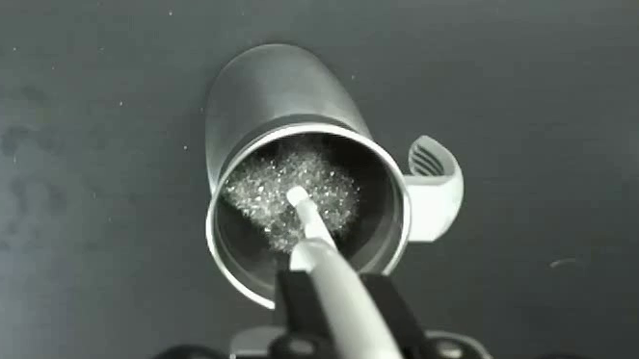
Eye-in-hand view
distance the point at (620, 110) to the white-handled brush located at (324, 266) = 44.4 cm
estimated 3D distance, the point at (139, 19) to the point at (16, 218) = 17.9 cm
spatial distance the point at (535, 109) to the point at (581, 277) = 14.5 cm
